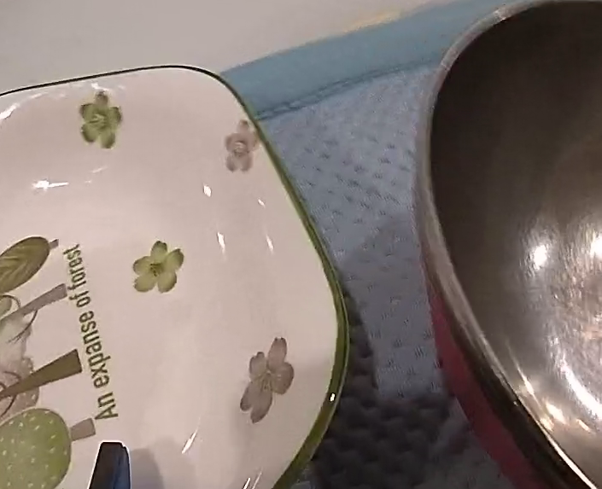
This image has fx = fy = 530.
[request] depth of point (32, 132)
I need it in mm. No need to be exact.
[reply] ~137 mm
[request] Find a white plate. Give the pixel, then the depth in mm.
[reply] (158, 200), 130 mm
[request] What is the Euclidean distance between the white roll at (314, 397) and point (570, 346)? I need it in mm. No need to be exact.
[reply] white roll not visible
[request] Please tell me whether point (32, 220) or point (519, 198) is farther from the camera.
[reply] point (32, 220)
